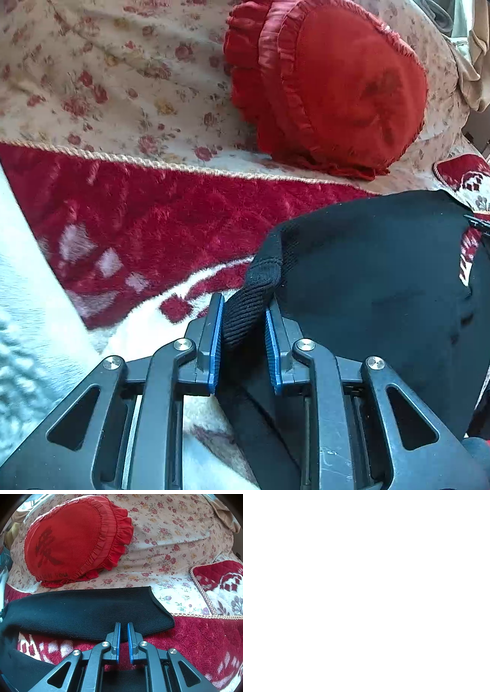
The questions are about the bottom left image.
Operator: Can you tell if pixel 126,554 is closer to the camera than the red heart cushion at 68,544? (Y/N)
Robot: N
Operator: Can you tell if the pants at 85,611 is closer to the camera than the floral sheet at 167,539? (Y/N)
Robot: Y
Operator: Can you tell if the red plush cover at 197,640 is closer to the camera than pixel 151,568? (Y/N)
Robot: Y
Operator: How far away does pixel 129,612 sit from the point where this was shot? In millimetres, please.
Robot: 135 millimetres
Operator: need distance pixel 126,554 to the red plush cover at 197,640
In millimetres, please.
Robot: 287 millimetres
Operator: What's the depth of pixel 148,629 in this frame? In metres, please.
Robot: 0.112 metres
